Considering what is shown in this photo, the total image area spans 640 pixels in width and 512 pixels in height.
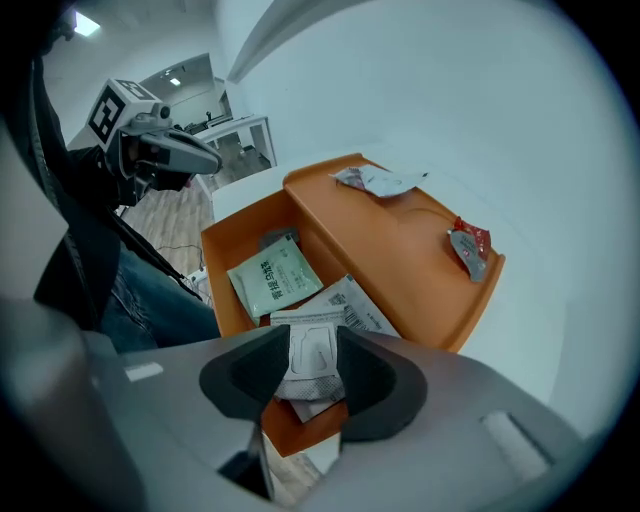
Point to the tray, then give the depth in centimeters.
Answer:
(400, 255), 11.8 centimeters

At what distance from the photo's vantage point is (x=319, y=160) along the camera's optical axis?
1.260ft

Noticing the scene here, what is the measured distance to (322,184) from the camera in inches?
7.26

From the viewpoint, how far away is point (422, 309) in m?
0.091

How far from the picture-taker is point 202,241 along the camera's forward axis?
6.18 inches

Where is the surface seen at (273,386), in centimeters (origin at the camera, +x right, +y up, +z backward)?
(-2.6, -8.1, -7.1)

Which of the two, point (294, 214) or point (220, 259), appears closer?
point (220, 259)

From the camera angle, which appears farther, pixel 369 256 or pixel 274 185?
pixel 274 185

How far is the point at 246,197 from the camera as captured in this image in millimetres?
301

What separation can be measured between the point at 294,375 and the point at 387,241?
149mm

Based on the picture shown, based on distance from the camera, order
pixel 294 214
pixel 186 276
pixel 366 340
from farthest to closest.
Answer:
pixel 186 276 → pixel 294 214 → pixel 366 340

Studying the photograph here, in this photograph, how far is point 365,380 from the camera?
0.200ft

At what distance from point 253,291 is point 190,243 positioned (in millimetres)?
1684

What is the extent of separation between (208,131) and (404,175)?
238.5 cm

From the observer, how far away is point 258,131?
64.41 inches

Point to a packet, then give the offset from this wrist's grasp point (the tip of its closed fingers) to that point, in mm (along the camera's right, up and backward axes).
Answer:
[309,345], offset (0, -34, -21)

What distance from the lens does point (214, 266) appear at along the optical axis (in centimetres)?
15.7

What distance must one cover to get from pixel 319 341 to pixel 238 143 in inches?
173.39

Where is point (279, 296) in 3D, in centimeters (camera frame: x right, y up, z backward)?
(-4.2, -4.9, -16.1)
